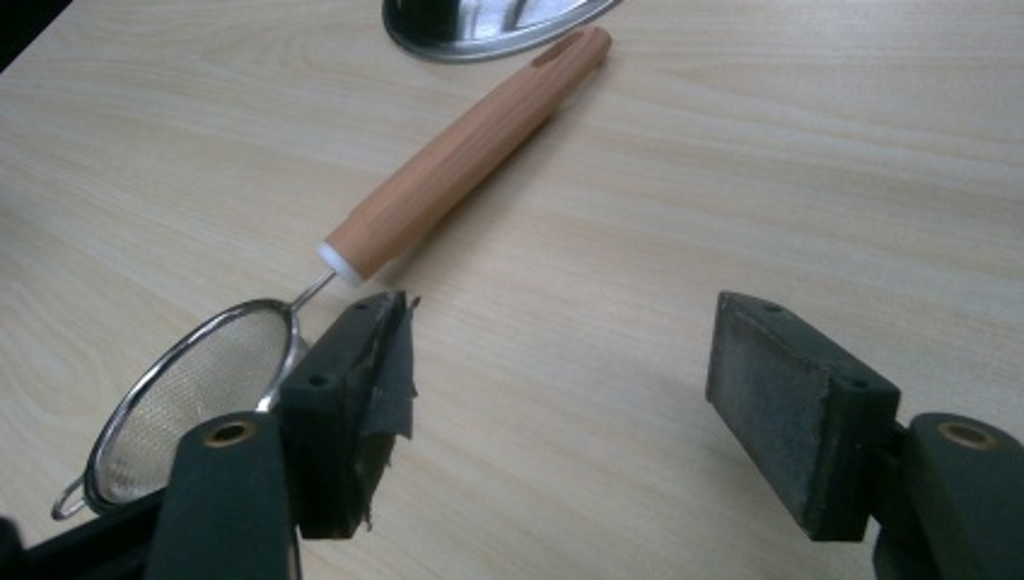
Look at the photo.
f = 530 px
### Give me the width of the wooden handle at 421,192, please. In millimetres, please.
It's about 20 mm across.

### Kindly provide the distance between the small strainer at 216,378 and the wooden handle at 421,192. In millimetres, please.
I'd say 96 mm.

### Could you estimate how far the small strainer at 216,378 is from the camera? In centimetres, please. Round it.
It's 18 cm away.

